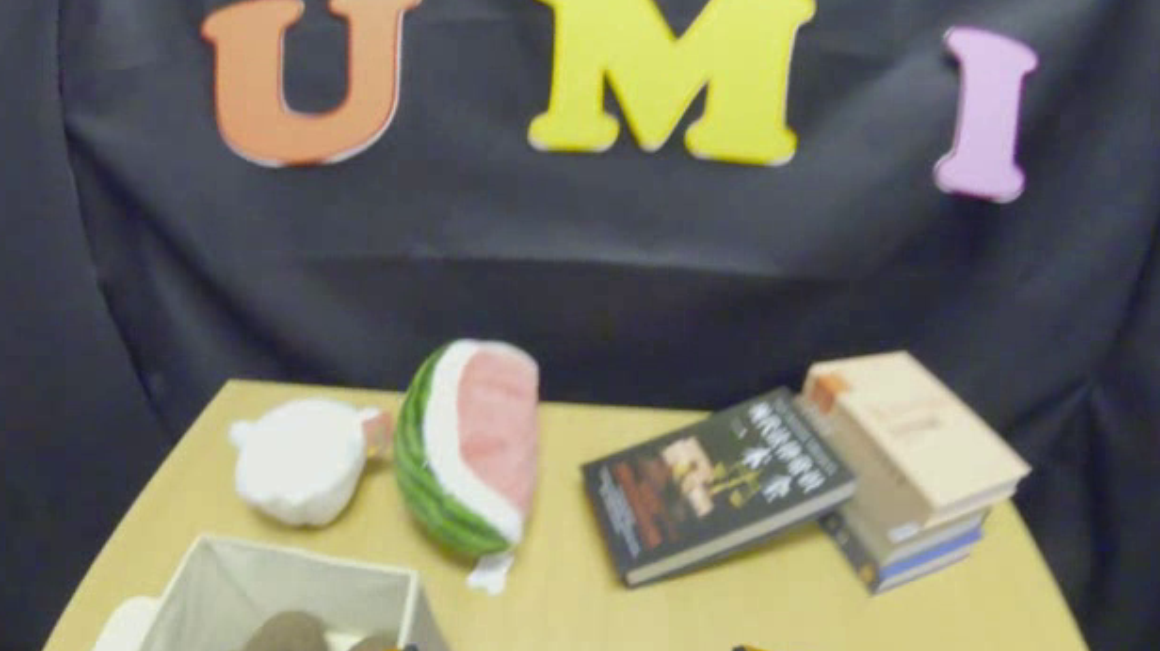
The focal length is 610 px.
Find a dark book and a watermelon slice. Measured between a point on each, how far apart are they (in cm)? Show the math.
Dark book: at (733, 476), depth ≈ 62.0 cm
Watermelon slice: at (466, 426), depth ≈ 60.6 cm
Offset in the image plane ≈ 28.2 cm
Depth offset = 62.0 - 60.6 = 1.4 cm
Distance = √(offset in the image plane² + depth offset²) = √(28.2² + 1.4²) = 28.2 cm
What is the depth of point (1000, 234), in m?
0.768
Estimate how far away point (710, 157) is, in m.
0.735
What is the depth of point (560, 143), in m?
0.731
